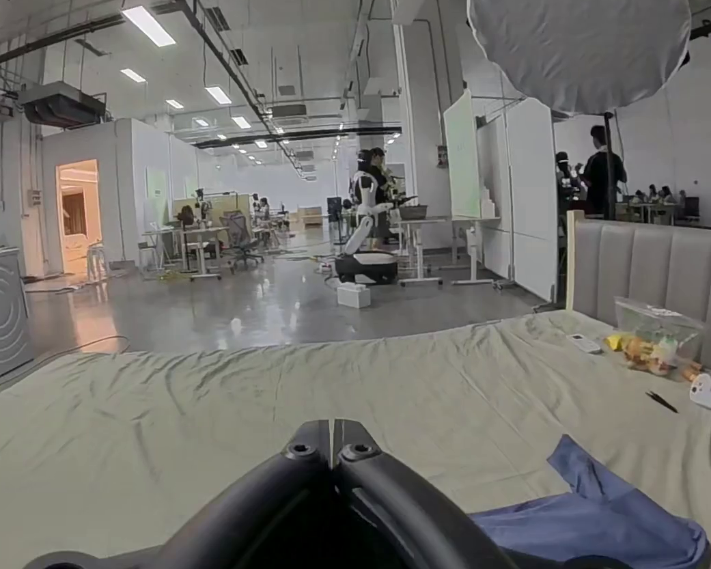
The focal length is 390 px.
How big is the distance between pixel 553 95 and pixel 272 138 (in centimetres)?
690.3

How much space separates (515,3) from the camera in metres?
1.064

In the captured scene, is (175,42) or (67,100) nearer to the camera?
(175,42)

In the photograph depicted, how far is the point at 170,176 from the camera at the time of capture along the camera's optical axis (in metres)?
7.314

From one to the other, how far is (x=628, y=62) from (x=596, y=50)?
5.18 inches

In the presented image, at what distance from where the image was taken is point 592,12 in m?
0.952

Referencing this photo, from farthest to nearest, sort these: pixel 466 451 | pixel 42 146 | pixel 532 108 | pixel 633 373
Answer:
pixel 42 146 > pixel 532 108 > pixel 633 373 > pixel 466 451

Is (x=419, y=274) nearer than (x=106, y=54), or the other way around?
(x=419, y=274)

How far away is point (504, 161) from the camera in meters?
3.718

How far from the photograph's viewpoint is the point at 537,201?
307.1cm

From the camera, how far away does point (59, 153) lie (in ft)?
19.354

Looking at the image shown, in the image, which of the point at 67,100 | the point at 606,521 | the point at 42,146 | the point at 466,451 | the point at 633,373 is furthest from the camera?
the point at 42,146

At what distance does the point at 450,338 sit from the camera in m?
1.253

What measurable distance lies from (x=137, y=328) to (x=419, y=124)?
16.658 feet

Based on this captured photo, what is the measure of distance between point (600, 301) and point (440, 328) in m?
1.644

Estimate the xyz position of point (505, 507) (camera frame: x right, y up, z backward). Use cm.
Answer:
(23.0, -33.9, -50.6)

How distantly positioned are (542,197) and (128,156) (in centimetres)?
687.1

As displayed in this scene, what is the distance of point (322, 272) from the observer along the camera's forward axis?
5443mm

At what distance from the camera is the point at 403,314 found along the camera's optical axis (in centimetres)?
328.1

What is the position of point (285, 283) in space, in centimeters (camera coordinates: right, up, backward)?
(-89.5, 1.3, -495.6)

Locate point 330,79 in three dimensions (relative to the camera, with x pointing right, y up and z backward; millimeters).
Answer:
(-503, 4544, -7836)

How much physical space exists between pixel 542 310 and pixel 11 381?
3.918 meters

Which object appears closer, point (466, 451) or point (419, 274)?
point (466, 451)
